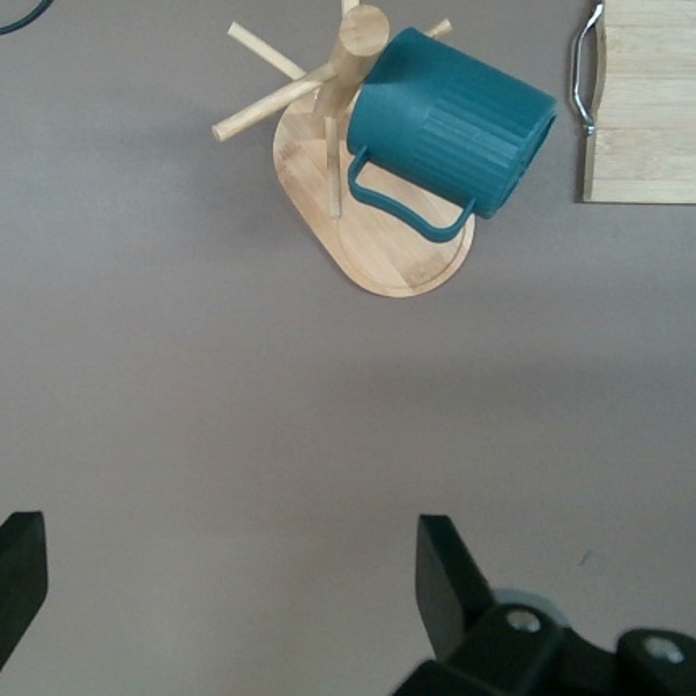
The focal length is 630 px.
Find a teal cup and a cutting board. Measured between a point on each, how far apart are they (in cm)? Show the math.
Teal cup: pixel (451, 124), depth ~ 33.4 cm
Cutting board: pixel (657, 148), depth ~ 57.5 cm
Gap across the image ~ 26.5 cm
Depth gap = 57.5 - 33.4 = 24.1 cm
Total distance = sqrt(gap across the image**2 + depth gap**2) = sqrt(26.5**2 + 24.1**2) = 35.8 cm
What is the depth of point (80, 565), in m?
0.65
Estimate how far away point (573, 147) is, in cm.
59.1
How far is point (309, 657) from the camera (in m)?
0.66
